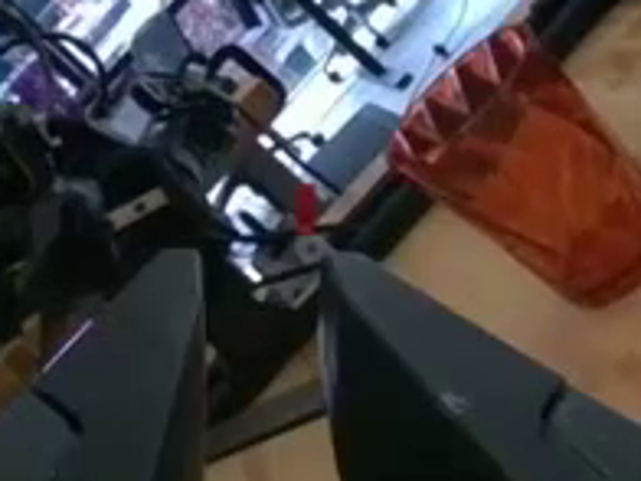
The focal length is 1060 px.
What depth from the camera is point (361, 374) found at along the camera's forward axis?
0.318 ft

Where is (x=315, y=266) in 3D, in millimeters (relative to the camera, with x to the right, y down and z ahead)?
(-6, 17, 763)

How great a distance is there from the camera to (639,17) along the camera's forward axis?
2.352 ft

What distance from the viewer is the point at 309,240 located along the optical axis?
78.6 cm

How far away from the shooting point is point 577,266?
1.665 ft

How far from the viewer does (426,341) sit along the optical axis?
0.09 metres

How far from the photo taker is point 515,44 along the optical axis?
489mm

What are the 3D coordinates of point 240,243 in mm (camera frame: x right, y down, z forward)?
(-59, 1, 764)

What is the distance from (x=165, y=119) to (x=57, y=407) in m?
0.84

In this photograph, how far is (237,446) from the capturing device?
28.55 inches

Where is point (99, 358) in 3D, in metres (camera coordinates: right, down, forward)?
(-0.017, 0.009, 0.080)

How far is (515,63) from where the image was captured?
1.645ft

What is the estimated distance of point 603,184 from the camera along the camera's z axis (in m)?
0.49
